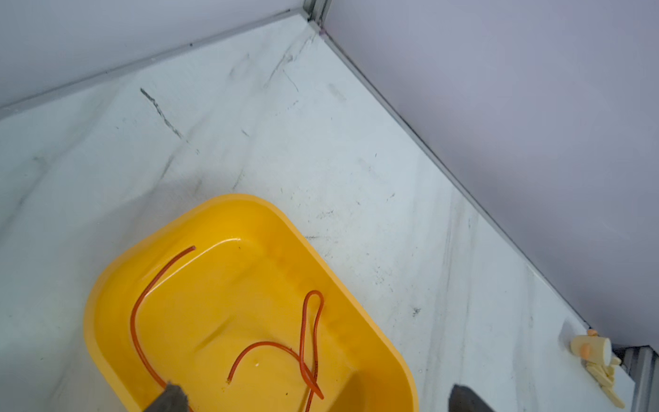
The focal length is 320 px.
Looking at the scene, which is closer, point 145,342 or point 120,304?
point 120,304

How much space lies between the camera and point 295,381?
0.283 m

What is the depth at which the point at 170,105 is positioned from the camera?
359mm

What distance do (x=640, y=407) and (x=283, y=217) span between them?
54.4 centimetres

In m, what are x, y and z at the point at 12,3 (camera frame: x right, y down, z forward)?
(-0.261, -0.155, 0.264)

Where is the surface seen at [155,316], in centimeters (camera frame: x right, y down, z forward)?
(-14.8, 8.8, 26.2)

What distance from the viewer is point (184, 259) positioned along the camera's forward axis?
285 millimetres

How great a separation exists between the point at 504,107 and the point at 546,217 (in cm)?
17.0

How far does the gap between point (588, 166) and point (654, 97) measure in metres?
0.092

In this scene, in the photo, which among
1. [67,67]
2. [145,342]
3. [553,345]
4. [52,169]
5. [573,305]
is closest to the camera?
[145,342]

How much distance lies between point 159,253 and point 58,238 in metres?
0.099

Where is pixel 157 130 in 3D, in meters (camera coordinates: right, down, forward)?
(-0.185, -0.074, 0.341)

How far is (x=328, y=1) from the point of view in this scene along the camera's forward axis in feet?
1.804

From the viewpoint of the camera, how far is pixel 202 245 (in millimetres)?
292

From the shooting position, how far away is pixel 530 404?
36.7 centimetres

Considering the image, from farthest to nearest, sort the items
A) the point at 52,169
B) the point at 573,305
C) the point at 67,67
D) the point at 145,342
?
the point at 573,305, the point at 67,67, the point at 52,169, the point at 145,342

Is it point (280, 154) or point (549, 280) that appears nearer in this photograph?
point (280, 154)

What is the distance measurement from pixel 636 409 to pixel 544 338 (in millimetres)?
160

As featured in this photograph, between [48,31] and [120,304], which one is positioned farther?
[48,31]

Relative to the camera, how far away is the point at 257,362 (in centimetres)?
27.8

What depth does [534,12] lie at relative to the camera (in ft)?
1.255

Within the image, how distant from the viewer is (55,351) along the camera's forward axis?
23.3 cm

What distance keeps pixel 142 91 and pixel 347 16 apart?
35.0cm
